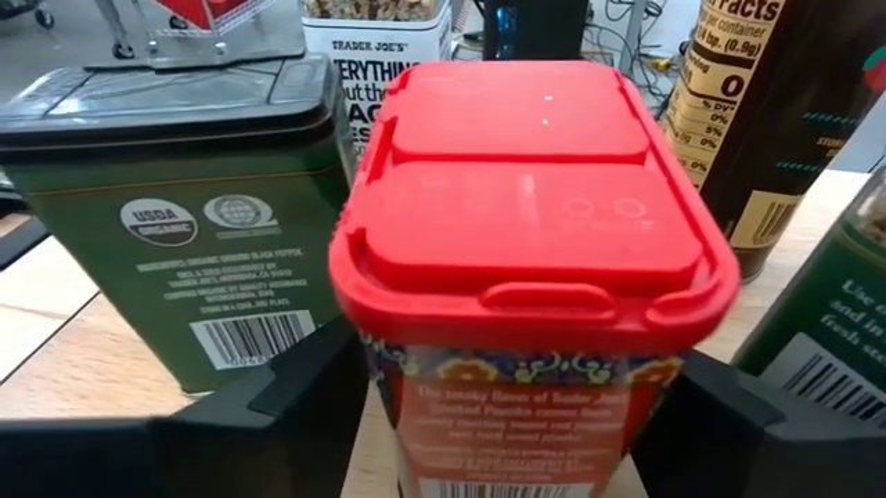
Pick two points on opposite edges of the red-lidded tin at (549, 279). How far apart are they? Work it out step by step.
Real span ≈ 4.6 cm
Edges: (331, 279), (739, 279)
Apparent span = 739 - 331 = 408 px
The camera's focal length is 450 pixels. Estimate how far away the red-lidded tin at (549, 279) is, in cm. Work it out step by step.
Depth = focal length · real span / apparent span = 450 · 4.6 / 408 = 5.1 cm
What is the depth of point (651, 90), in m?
2.227
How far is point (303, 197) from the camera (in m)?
0.088
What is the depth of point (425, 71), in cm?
8.2
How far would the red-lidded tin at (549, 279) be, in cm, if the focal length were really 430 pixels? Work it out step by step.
Depth = focal length · real span / apparent span = 430 · 4.6 / 408 = 4.8 cm
